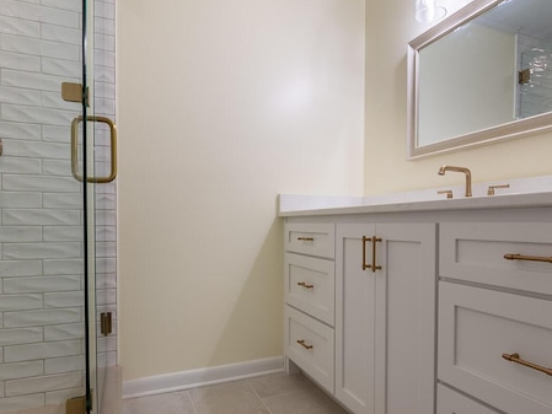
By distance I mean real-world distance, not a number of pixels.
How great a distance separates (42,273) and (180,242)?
22.8 inches

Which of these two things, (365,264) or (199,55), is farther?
(199,55)

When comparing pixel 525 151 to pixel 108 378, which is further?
pixel 108 378

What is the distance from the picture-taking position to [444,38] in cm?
174

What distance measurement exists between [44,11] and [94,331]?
1.24 m

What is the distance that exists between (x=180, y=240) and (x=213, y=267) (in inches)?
8.6

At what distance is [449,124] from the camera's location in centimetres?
169

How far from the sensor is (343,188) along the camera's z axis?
2.19 meters

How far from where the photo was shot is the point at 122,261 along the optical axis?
1.74 meters

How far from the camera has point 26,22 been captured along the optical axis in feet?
4.95

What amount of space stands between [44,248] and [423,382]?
1.43 metres

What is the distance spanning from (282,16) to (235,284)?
4.87 feet

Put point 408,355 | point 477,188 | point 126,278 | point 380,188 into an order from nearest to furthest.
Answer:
point 408,355 → point 477,188 → point 126,278 → point 380,188

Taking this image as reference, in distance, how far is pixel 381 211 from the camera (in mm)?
1182

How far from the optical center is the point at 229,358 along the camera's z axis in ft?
6.20

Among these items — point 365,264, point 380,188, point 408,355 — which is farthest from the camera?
point 380,188

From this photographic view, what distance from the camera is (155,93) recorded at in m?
1.83

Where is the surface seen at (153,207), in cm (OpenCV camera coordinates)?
(-59, 0, 181)

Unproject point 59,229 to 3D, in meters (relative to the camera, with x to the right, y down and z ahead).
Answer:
(-0.82, 0.09, 1.44)

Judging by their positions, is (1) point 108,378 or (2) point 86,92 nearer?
(2) point 86,92

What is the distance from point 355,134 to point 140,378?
5.78 feet

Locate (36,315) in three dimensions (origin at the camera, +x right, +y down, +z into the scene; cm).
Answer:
(-94, 43, 147)

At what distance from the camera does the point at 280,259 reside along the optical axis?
2028 millimetres
